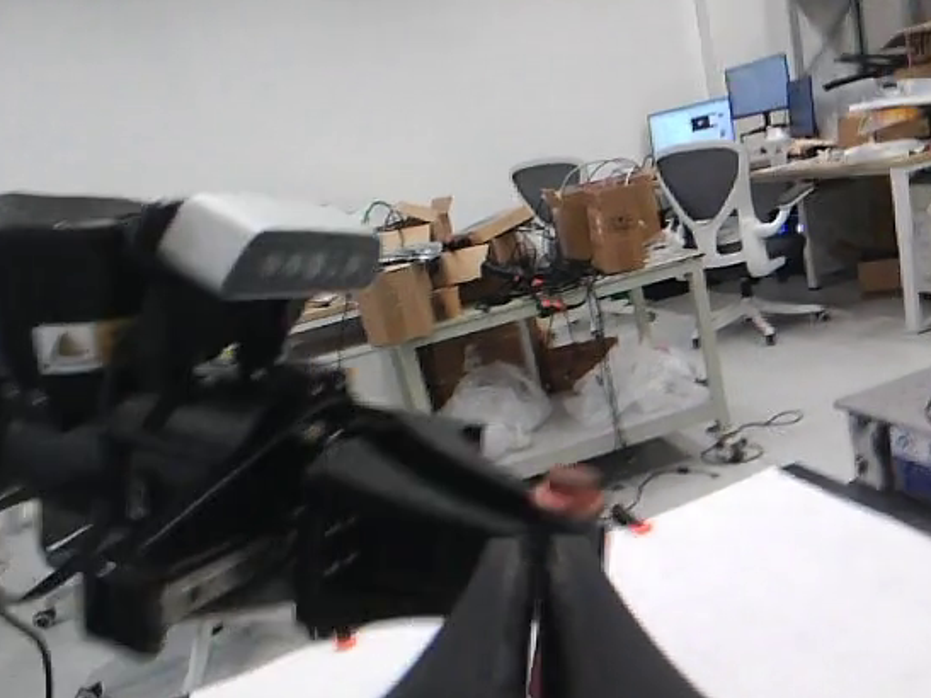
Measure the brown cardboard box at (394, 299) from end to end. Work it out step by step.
Actual span ≈ 19.1 cm
Opposite edges: (387, 268), (405, 339)
Span in the image = √((405 − 387)² + (339 − 268)²) = 73 px
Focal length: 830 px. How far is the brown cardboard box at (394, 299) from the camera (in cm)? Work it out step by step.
Distance = focal length × actual span / span in the image = 830 × 19.1 / 73 = 217.2 cm
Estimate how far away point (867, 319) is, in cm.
340.3
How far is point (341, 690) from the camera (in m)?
0.67
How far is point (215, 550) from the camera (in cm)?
21.3
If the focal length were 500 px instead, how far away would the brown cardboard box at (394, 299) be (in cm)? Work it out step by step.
Distance = focal length × actual span / span in the image = 500 × 19.1 / 73 = 130.8 cm
